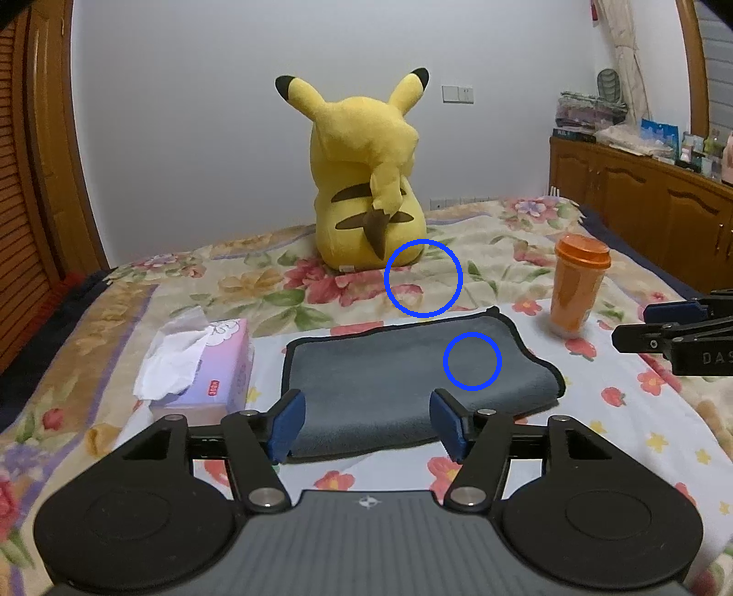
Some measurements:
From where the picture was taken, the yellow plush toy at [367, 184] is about 626 mm away.
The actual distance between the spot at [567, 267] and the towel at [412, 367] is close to 242 mm.
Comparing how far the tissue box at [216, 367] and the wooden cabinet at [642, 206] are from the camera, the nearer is the tissue box.
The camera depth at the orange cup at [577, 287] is 389 mm.
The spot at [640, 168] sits 1021 mm from the camera.
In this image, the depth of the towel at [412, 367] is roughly 396 mm.
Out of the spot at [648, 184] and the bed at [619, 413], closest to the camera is the bed at [619, 413].
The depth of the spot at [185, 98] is 1189 mm.
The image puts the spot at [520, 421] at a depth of 321 mm.
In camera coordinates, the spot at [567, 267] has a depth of 389 mm.
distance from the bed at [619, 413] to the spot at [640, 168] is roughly 1367 mm
